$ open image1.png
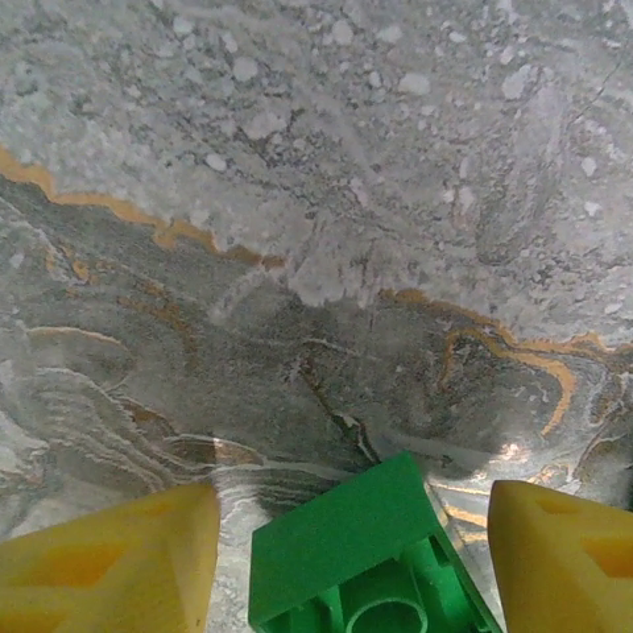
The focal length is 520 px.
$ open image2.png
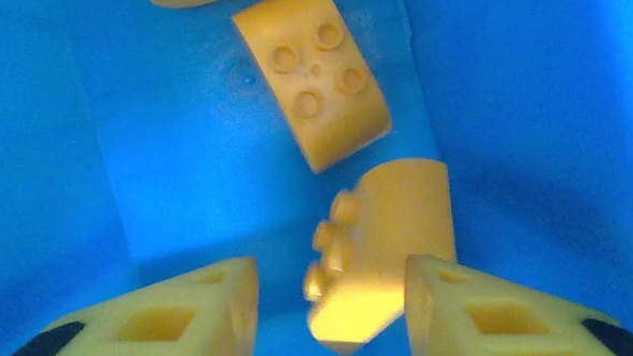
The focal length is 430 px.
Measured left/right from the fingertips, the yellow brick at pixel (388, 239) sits 1.5 cm right.
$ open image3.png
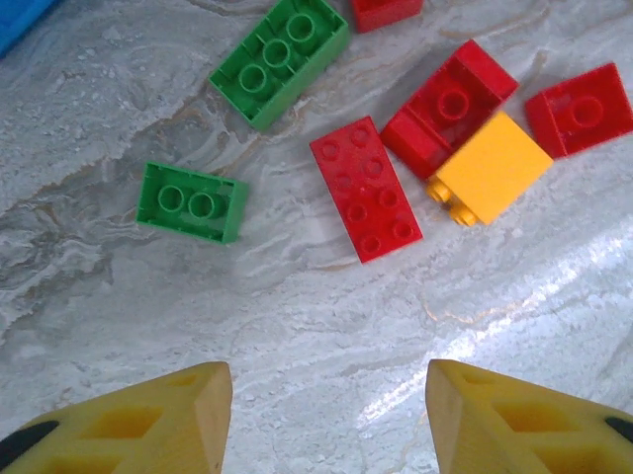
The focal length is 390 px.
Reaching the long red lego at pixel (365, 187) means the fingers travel 1.8 cm right, 1.4 cm up and 10.7 cm forward.
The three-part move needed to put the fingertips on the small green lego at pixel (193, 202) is 6.5 cm left, 0.5 cm up and 10.9 cm forward.
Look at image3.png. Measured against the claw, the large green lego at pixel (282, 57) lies left.
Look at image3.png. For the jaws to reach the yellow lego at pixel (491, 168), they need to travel 7.0 cm right, 2.8 cm up and 9.3 cm forward.
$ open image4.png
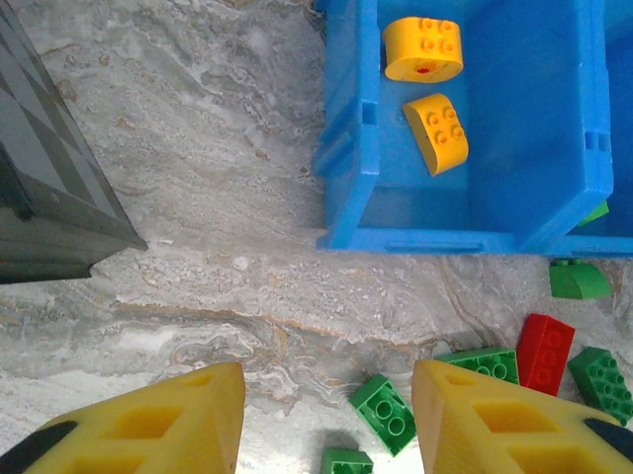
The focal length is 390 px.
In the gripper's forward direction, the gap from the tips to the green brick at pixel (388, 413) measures 13.1 cm.
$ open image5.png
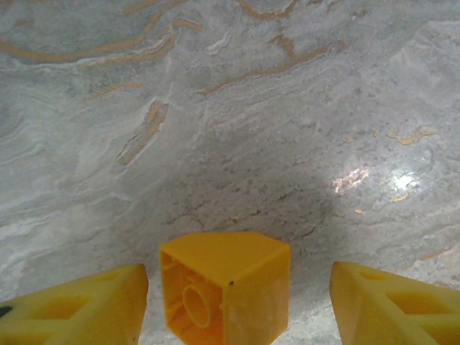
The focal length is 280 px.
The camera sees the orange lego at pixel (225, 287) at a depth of 7.0 cm.
